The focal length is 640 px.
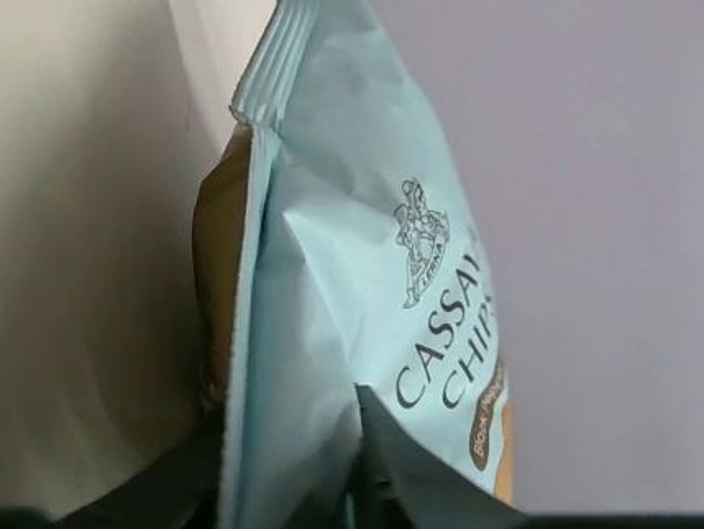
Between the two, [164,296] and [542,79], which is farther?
[542,79]

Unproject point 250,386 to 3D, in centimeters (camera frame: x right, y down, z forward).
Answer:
(-1.7, 2.1, 10.7)

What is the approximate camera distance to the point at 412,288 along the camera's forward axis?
15.3cm

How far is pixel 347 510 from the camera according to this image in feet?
0.373

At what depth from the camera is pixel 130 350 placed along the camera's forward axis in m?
0.156

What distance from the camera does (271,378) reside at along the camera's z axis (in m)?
0.108

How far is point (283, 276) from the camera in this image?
11.6 centimetres

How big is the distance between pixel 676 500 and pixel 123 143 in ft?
1.823

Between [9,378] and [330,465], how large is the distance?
0.203 ft

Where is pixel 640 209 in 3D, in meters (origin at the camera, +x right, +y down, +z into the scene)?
(0.202, -0.038, 0.465)

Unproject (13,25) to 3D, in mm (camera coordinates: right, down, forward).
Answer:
(-70, -49, 133)

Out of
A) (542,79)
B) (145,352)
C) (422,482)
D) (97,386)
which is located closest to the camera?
(422,482)

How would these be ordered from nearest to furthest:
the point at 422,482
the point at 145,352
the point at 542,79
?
the point at 422,482 < the point at 145,352 < the point at 542,79

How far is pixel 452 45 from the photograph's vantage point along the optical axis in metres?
0.444

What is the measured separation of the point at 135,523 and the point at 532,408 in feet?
1.645

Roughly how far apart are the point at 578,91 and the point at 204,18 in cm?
28.9

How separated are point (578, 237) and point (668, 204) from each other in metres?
0.062

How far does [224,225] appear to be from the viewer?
13.4cm

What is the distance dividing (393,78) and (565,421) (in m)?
0.438

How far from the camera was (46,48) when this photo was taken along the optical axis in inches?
5.62

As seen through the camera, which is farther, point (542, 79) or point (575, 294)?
point (575, 294)

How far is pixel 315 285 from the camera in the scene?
0.388 ft

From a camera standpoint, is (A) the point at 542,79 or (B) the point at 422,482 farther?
(A) the point at 542,79
